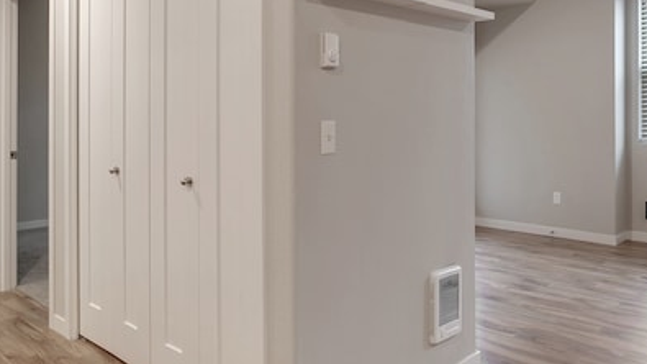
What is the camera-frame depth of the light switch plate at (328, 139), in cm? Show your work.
Edges: (328, 120), (328, 154)
Physical size across the line of sight ≈ 11.7 cm
Size in pixels = 154 − 120 = 34 px
Focal length ≈ 600 px
Distance from the camera = focal length × physical size ÷ size in pixels = 600 × 11.7 ÷ 34 = 206.5 cm
